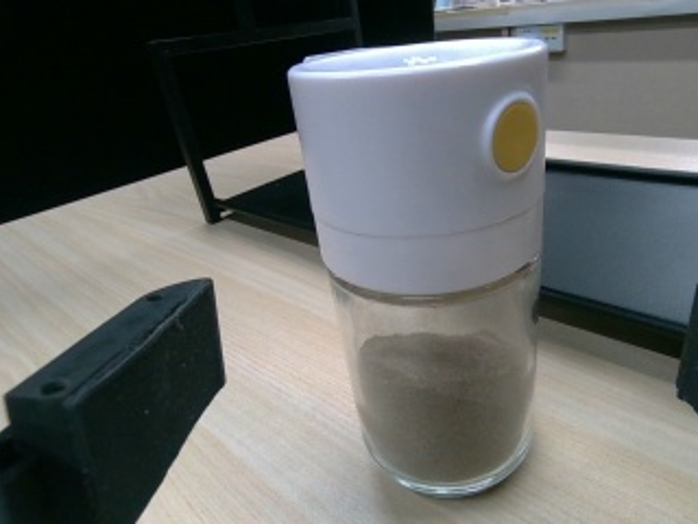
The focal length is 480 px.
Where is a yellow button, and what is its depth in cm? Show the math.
Position in the image: (513, 136)
Endpoints: (514, 103), (514, 171)
Apparent size = 171 - 103 = 68 px
Actual size ~ 1.4 cm
Distance = focal length * actual size / apparent size = 480 * 1.4 / 68 = 9.9 cm
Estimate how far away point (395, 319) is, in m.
0.123
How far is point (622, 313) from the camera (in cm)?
20.9
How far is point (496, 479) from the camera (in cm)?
15.6
